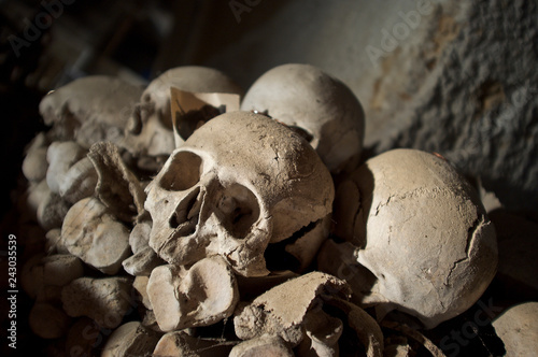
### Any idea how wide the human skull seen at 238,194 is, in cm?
~14.8 cm

